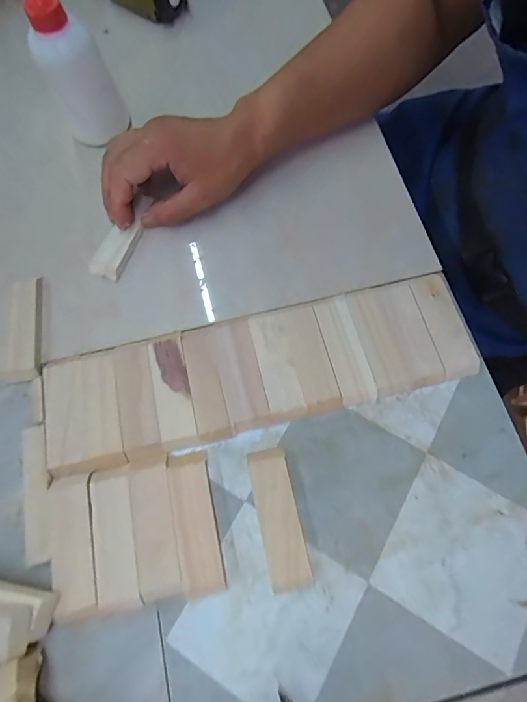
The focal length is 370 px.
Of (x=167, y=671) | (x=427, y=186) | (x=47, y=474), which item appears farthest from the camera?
(x=427, y=186)

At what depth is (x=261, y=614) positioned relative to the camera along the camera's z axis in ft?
0.853

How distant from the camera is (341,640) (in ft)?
0.832

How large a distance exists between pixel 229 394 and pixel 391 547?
0.551 ft

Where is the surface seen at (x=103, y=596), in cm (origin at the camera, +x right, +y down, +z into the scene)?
(-11.2, 17.2, 25.5)

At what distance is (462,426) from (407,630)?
0.505 ft

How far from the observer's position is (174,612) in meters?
0.260

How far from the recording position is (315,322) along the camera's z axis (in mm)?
320

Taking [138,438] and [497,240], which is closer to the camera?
[138,438]

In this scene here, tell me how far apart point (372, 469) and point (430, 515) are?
0.171ft

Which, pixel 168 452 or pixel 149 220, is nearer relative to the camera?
pixel 168 452

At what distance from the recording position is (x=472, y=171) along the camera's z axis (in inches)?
14.35

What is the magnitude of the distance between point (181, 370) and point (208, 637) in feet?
0.634

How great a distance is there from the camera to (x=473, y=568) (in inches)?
10.47

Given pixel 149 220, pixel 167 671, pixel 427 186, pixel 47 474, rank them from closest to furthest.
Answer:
pixel 167 671
pixel 47 474
pixel 149 220
pixel 427 186

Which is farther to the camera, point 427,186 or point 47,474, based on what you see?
point 427,186

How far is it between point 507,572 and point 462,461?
0.260ft

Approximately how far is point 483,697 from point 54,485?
13.16 inches

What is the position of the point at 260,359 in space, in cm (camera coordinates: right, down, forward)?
(-0.2, 0.7, 30.7)

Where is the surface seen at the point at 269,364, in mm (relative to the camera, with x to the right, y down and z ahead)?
(5, 12, 305)

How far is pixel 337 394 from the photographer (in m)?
0.300

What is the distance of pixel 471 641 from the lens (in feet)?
0.820

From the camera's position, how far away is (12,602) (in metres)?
0.241
